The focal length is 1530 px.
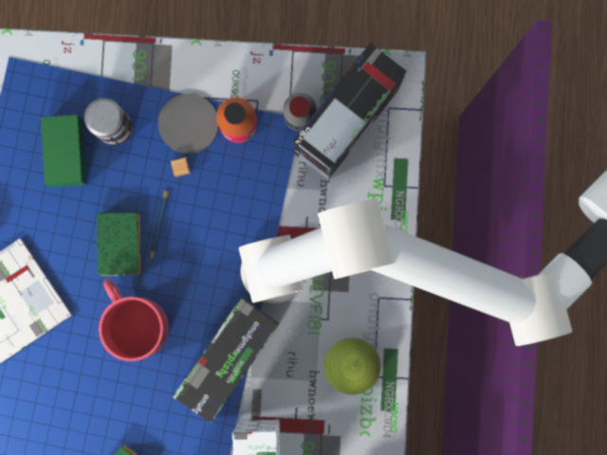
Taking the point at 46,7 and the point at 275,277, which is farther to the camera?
the point at 46,7

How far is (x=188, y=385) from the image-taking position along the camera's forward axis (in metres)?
2.15

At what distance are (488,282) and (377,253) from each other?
167 mm

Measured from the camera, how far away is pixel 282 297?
2.21m

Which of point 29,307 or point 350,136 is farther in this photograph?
point 29,307

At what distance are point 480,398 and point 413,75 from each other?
1.763ft

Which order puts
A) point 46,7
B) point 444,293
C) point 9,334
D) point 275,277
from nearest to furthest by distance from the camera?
point 444,293 → point 275,277 → point 9,334 → point 46,7

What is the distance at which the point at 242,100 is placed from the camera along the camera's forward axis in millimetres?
2166

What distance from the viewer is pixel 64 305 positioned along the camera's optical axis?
2.25m

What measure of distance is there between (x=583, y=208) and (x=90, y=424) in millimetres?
794

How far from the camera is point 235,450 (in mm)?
2028

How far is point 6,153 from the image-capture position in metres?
2.26

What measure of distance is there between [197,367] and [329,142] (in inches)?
14.54

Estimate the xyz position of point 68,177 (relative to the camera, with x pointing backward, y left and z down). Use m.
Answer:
(-2.202, 0.337, -0.072)

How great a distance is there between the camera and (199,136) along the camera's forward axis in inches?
88.81

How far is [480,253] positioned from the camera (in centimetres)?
254.9

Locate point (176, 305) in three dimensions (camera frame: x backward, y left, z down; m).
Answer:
(-2.247, 0.186, 0.115)
